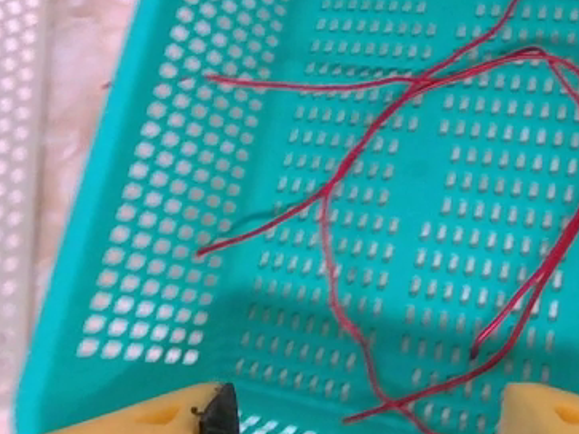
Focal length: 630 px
| the teal basket near (158,236) distance from lens | 12.8 in. |
| closest between pixel (367,71) and pixel (142,195) | Pixel (142,195). |
| point-to-point distance the teal basket near (158,236)–pixel (367,71) | 6.1 in. |
